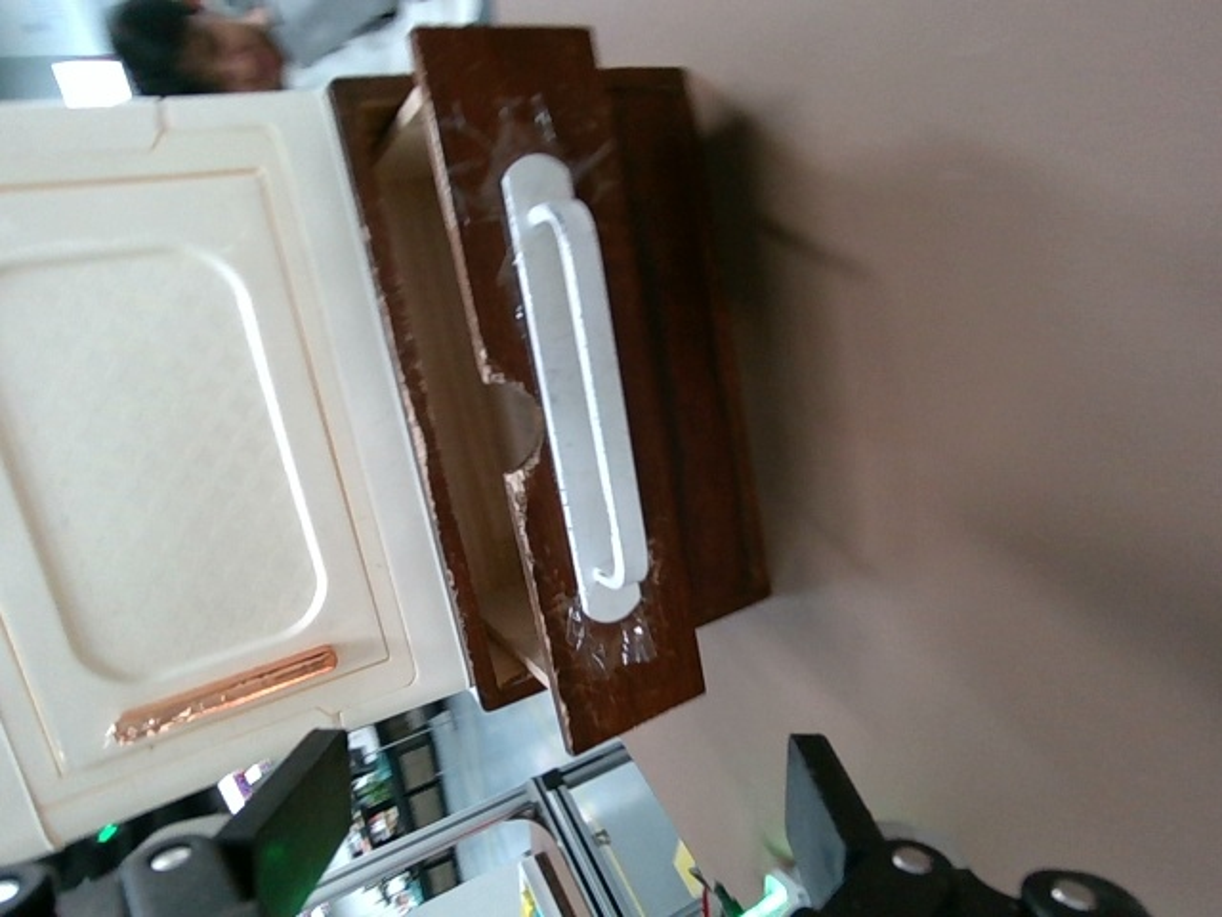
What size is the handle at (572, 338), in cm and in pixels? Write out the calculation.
Actual size: about 21.4 cm
Edges: (536, 155), (628, 614)
Size in the image = sqrt((628 - 536)^2 + (614 - 155)^2) = 468 px
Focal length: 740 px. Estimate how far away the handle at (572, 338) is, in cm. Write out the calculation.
Distance from the camera = focal length * actual size / size in the image = 740 * 21.4 / 468 = 33.8 cm
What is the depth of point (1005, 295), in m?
0.303
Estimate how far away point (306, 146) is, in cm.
36.8
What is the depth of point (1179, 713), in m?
0.290
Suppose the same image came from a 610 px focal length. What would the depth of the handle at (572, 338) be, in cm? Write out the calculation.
Distance from the camera = focal length * actual size / size in the image = 610 * 21.4 / 468 = 27.9 cm
